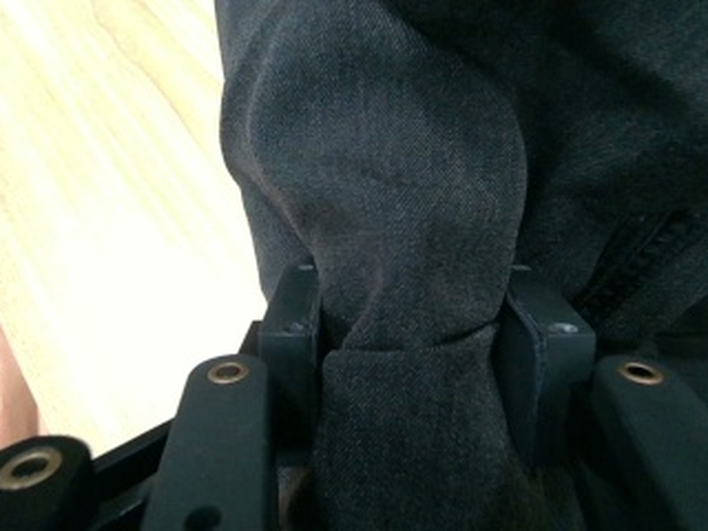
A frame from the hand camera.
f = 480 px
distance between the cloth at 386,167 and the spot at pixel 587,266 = 46 mm
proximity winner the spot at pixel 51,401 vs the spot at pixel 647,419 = The spot at pixel 647,419
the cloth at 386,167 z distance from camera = 75 mm
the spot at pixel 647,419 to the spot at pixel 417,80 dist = 56 mm
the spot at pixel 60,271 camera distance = 211 mm
